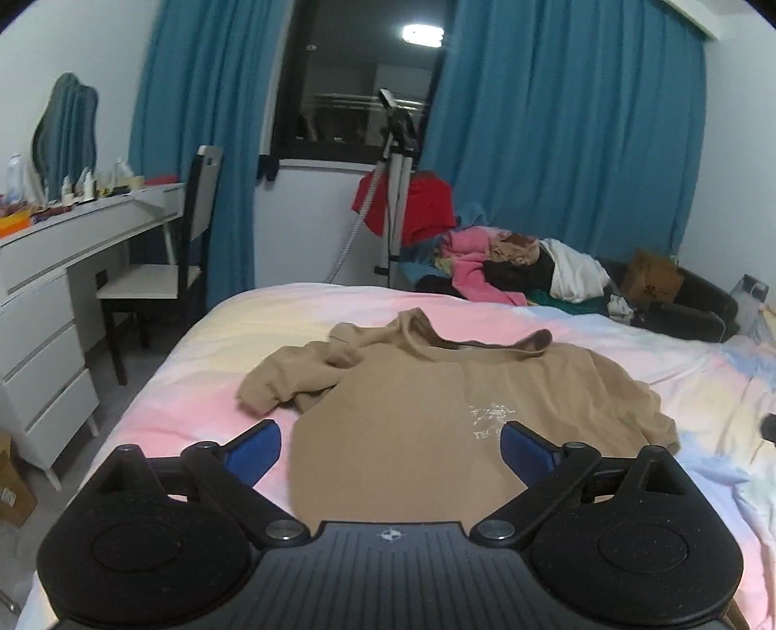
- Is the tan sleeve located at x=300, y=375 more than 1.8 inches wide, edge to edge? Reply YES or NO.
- YES.
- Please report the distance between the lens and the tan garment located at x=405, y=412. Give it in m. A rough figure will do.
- Estimated at 0.38 meters.
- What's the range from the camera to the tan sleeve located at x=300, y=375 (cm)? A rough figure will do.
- About 38 centimeters.
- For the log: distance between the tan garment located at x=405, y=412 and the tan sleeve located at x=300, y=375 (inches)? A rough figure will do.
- Straight line: 5 inches.
